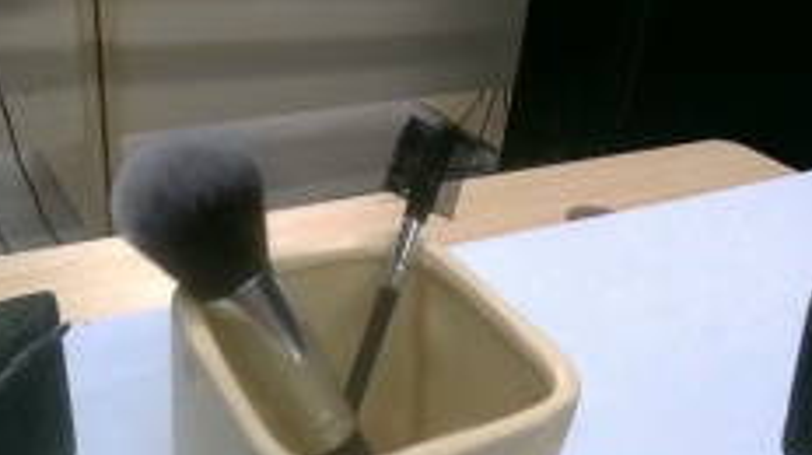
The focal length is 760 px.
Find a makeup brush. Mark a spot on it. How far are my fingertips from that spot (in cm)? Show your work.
Where the fingertips would meet: pixel (415, 320), depth ≈ 11.4 cm
Makeup brush: pixel (187, 190), depth ≈ 16.5 cm
Ahead = object depth − fingertip depth = 16.5 − 11.4 = 5.1 cm
Right of the fingertips ≈ -4.5 cm
Down from the fingertips ≈ -2.5 cm
Distance = √(ahead² + right² + down²) = √(5.1² + (-4.5)² + (-2.5)²) = 7.2 cm
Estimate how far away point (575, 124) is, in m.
1.535
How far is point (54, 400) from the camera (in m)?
0.087
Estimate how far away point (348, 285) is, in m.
0.221
